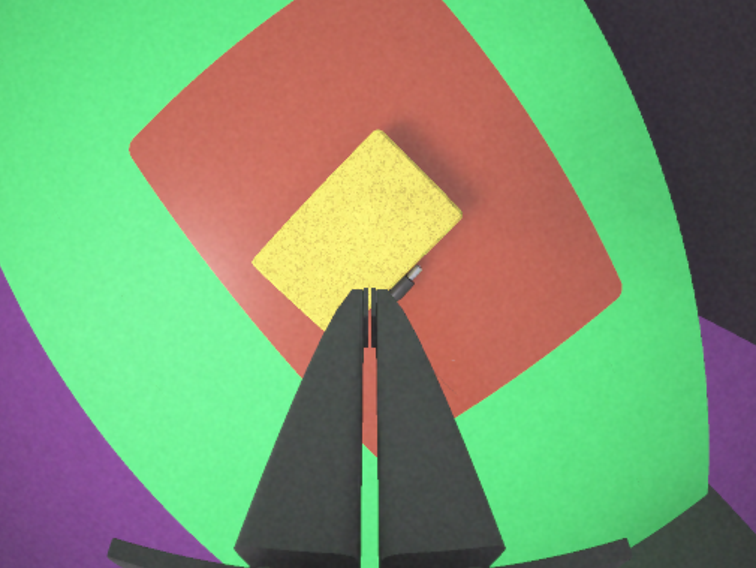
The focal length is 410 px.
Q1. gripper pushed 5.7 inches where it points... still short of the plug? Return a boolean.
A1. false

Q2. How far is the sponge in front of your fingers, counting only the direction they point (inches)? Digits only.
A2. 3.7

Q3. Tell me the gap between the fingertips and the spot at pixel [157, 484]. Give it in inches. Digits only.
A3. 13.1

